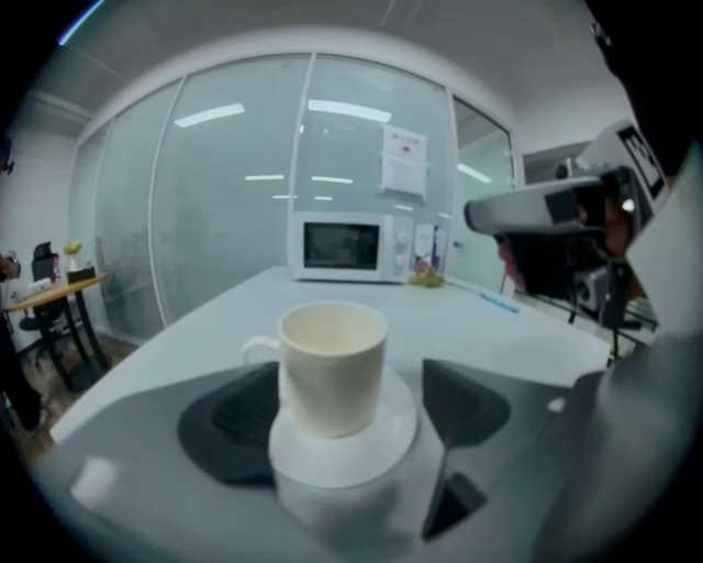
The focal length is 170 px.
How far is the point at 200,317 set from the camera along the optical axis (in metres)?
0.273

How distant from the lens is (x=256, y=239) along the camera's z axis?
84.1 cm

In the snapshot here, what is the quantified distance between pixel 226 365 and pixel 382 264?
0.511 metres

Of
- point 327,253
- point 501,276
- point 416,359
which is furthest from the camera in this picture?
point 501,276

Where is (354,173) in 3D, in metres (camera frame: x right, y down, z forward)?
(0.008, -0.636, 0.852)

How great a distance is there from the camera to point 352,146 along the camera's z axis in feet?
2.652

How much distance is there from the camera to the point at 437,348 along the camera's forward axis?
0.241 meters

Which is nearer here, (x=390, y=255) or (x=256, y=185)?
(x=390, y=255)

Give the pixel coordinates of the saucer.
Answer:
(374, 442)

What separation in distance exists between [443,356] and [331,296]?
31.7 cm

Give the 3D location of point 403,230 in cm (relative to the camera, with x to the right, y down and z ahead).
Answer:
(17.5, -18.3, 54.4)

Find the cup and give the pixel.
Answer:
(331, 362)

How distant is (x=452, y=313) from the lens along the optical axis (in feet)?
1.209

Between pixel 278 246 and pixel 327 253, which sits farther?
pixel 278 246

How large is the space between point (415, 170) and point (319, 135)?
24.69 inches

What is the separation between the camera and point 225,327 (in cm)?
25.5

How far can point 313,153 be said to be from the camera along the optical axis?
2.564 ft

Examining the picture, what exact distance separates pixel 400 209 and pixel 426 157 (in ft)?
1.427

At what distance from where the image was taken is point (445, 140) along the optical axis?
34.84 inches
